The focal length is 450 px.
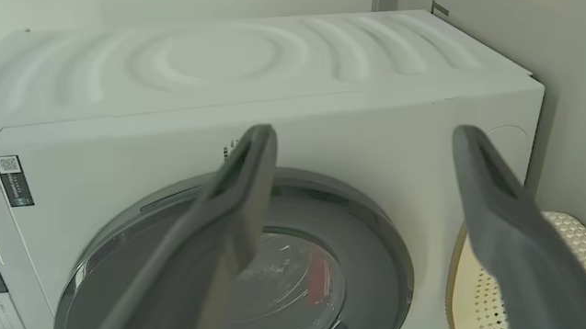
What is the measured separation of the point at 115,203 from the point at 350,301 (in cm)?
36.0

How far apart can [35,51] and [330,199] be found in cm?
49.6

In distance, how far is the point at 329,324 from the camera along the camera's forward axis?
2.466 ft

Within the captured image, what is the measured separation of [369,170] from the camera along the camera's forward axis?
59.7 cm

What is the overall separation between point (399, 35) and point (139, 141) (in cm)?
49.6

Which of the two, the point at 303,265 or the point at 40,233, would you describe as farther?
the point at 303,265

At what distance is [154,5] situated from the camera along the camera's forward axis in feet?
3.353

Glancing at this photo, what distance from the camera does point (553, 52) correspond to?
24.65 inches

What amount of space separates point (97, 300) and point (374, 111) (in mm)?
395

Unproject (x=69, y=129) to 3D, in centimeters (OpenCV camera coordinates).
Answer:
(-23.8, -4.0, 52.2)

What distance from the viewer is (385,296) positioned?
2.178 ft

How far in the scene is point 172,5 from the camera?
3.371ft

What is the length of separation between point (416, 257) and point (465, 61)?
0.320 metres

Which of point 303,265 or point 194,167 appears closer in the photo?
point 194,167

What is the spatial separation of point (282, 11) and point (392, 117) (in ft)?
1.993

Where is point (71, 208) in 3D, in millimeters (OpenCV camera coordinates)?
(-248, 47, 554)

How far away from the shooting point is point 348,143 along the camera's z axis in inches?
22.55

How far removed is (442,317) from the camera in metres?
0.767

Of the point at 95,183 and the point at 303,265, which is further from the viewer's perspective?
the point at 303,265

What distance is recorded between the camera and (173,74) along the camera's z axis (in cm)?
64.7

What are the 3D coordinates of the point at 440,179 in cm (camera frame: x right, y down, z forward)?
(20.6, 2.0, 62.3)
